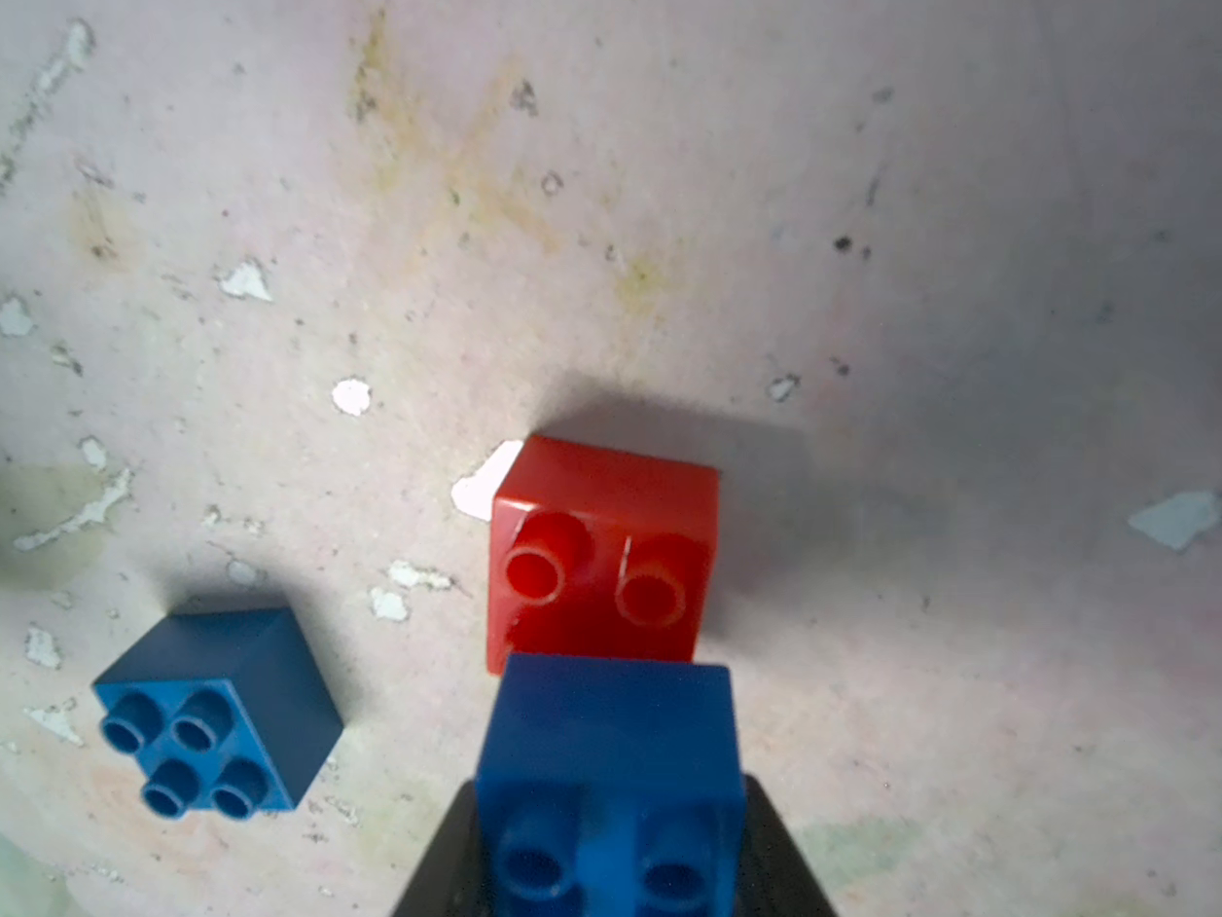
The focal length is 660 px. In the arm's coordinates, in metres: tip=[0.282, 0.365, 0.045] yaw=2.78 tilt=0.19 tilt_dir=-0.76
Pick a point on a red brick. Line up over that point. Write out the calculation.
Red brick: at (605, 557)
Spot straight below the gripper: (596, 800)
Offset right in the picture ≈ 0.000 m
Offset up in the picture ≈ 0.032 m
Picture right, in the arm's axes = (cos(yaw), sin(yaw)) = (cos(2.78), sin(2.78)) = (-0.935, 0.354)
Picture up, in the arm's axes = (-sin(yaw), cos(yaw)) = (-0.354, -0.935)
Move = offset right · picture right + offset up · picture up = 0.000 · (-0.935, 0.354) + 0.032 · (-0.354, -0.935) = (-0.011, -0.030) m
New position = tip + move = (0.282, 0.365) + (-0.011, -0.030) = (0.271, 0.335) m
Distance to move = √((-0.011)² + (-0.030)²) = 0.032 m
Lined up to begin with (within 0.02 m)? 0.032 ≥ 0.02, so no
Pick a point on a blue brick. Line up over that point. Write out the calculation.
Blue brick: at (605, 736)
Spot straight below the gripper: (596, 800)
Offset right in the picture ≈ 0.002 m
Offset up in the picture ≈ 0.019 m
Picture right, in the arm's axes = (cos(yaw), sin(yaw)) = (cos(2.78), sin(2.78)) = (-0.935, 0.354)
Picture up, in the arm's axes = (-sin(yaw), cos(yaw)) = (-0.354, -0.935)
Move = offset right · picture right + offset up · picture up = 0.002 · (-0.935, 0.354) + 0.019 · (-0.354, -0.935) = (-0.009, -0.017) m
New position = tip + move = (0.282, 0.365) + (-0.009, -0.017) = (0.273, 0.348) m
Distance to move = √((-0.009)² + (-0.017)²) = 0.019 m
Lined up to begin with (within 0.02 m)? 0.019 < 0.02, so yes
